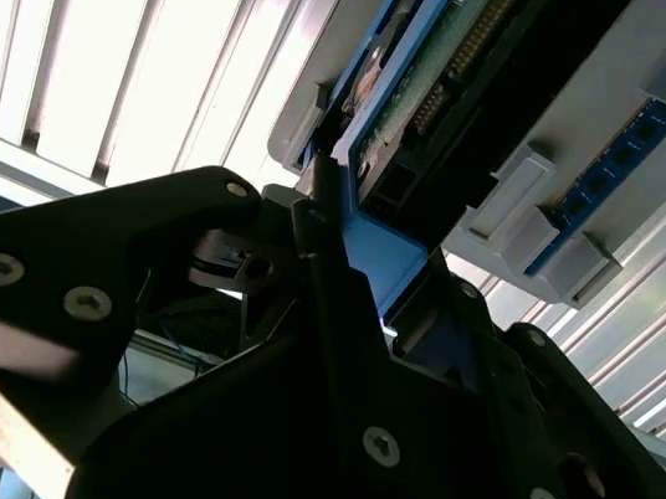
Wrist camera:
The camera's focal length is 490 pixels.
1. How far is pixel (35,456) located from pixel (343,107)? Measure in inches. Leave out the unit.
7.8
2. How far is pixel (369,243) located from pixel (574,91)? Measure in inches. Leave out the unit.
7.3
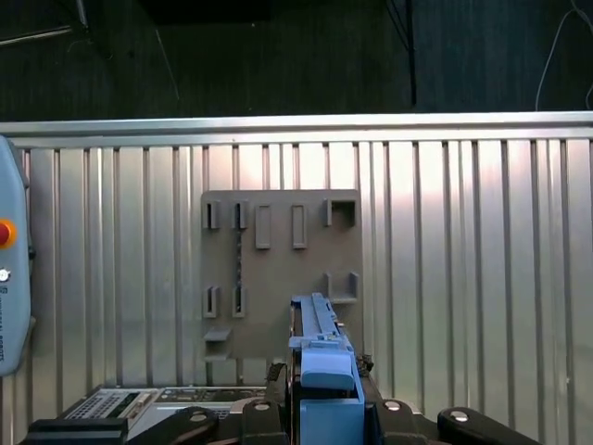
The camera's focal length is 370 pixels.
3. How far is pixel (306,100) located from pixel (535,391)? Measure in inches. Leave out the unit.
43.1
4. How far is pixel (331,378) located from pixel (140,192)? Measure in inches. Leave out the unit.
17.0
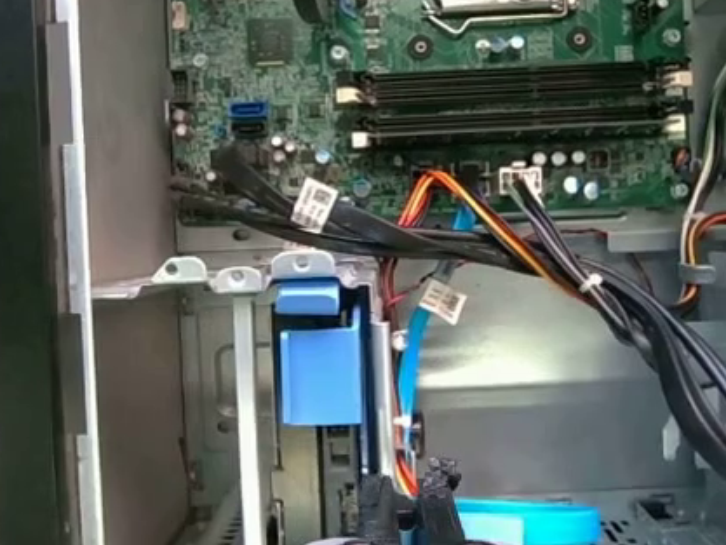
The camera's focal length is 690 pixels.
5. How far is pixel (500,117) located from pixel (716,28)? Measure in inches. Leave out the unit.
4.7
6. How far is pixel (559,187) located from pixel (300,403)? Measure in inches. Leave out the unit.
7.4
